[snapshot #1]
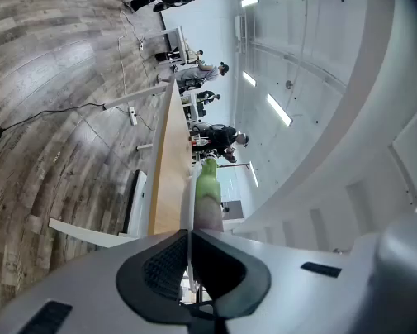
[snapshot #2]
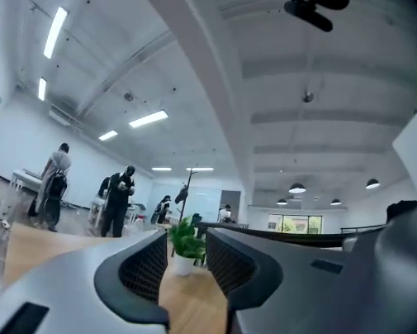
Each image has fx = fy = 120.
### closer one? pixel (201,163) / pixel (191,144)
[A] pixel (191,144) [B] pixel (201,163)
A

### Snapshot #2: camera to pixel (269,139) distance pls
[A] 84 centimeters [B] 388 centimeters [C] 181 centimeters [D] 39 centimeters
B

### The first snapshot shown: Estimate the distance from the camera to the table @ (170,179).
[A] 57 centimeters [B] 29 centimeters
A

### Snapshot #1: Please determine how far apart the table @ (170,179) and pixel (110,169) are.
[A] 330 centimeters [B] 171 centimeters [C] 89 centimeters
C

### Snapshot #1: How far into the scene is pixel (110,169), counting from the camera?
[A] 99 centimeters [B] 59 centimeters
A

